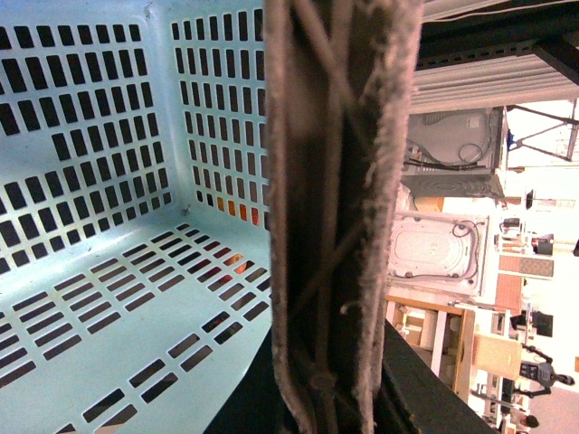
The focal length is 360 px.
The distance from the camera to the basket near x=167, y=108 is 316 millimeters.
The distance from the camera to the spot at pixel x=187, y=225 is 354 millimeters.
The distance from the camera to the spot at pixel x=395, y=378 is 69 millimeters.
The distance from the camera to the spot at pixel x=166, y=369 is 230 millimeters.
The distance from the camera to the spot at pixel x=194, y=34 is 275 millimeters.
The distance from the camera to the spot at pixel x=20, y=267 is 271 millimeters.
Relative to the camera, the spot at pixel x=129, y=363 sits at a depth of 231 millimeters.
